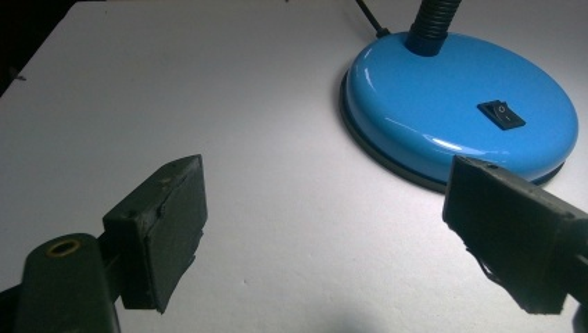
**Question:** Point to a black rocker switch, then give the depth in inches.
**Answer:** (501,114), 6 inches

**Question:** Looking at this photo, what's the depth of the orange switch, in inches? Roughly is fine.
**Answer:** This photo doesn't show any orange switch.

